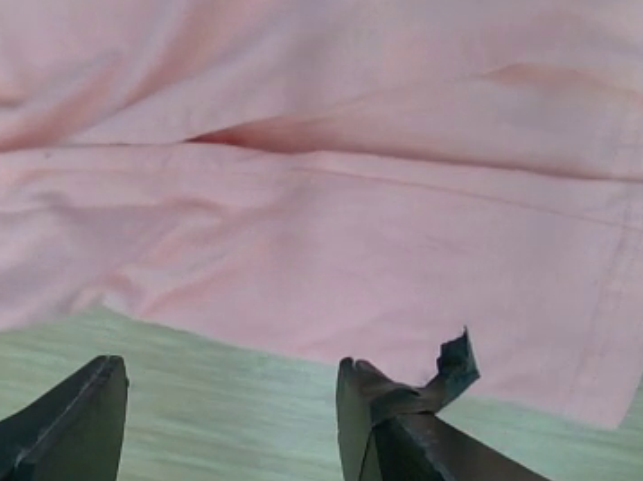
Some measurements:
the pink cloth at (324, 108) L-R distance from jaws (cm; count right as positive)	4
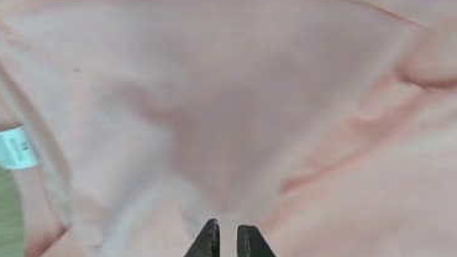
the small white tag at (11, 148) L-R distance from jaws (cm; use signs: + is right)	-13
